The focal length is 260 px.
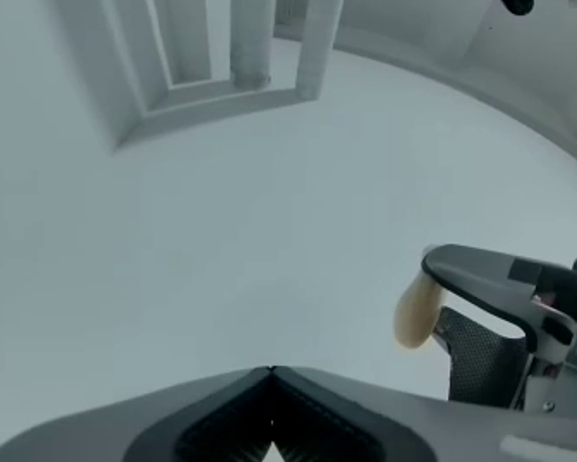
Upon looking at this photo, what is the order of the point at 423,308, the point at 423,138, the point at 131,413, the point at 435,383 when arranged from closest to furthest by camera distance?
the point at 131,413, the point at 423,308, the point at 435,383, the point at 423,138

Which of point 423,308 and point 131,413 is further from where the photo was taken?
point 423,308

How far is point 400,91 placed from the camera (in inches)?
38.69

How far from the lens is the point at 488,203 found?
0.707m

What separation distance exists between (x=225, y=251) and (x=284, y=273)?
0.131 meters

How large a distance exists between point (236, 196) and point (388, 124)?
0.597 meters

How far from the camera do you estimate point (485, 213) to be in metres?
0.681

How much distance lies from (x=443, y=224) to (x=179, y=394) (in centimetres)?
72.3

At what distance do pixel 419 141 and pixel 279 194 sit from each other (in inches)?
21.59

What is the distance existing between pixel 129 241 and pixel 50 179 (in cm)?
24.8

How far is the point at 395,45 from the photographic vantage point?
1.555 meters

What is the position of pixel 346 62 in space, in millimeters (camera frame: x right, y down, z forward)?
(264, -769, 1066)

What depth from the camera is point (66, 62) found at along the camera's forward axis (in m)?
0.408

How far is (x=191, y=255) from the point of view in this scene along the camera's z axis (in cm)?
51.8

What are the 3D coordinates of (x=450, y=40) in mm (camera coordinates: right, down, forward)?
(1156, -1368, 1462)

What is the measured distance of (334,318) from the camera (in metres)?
0.483

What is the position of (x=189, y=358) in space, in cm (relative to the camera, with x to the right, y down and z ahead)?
(-17.7, 22.8, 41.4)

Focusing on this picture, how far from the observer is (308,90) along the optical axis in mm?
837

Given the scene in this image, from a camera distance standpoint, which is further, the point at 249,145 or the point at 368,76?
the point at 368,76

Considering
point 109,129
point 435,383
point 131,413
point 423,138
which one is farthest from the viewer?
point 423,138

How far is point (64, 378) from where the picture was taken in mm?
351

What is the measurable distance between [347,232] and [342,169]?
0.202 meters
